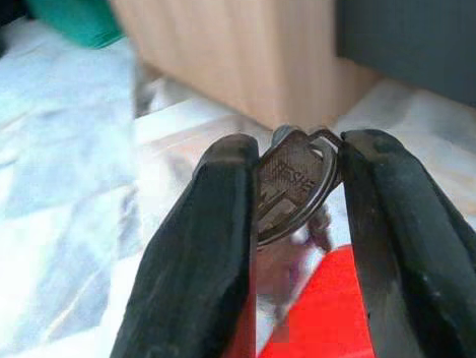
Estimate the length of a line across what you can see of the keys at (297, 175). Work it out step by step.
Physical size: about 2.6 cm
Opposite edges: (295, 230), (300, 129)
Size in pixels = sqrt((300 - 295)^2 + (230 - 129)^2) = 101 px
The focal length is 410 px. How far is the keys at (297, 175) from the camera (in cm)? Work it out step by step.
Depth = focal length * physical size / size in pixels = 410 * 2.6 / 101 = 10.6 cm
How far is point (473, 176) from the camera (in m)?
0.881
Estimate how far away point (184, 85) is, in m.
1.180
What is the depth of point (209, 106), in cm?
111.1
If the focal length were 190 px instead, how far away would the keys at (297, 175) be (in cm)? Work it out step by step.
Depth = focal length * physical size / size in pixels = 190 * 2.6 / 101 = 4.9 cm
